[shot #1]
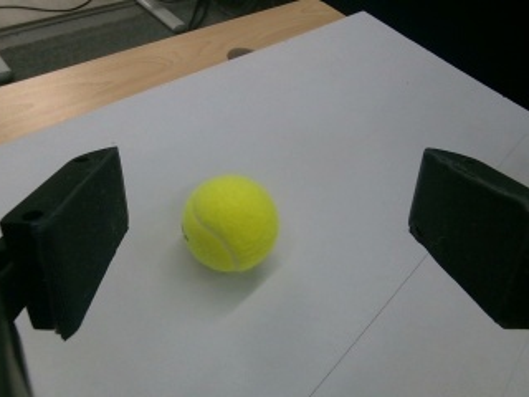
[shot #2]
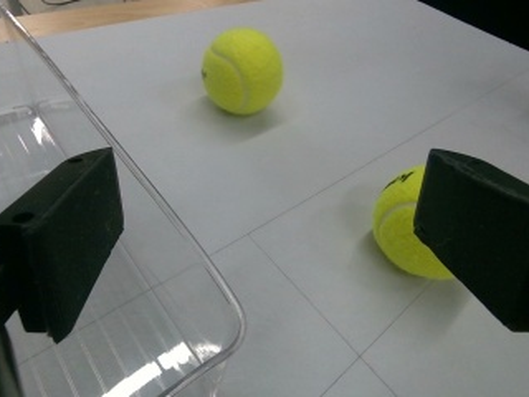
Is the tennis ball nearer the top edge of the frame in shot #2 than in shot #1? yes
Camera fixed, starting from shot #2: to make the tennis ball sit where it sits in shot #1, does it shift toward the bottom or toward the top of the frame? toward the bottom
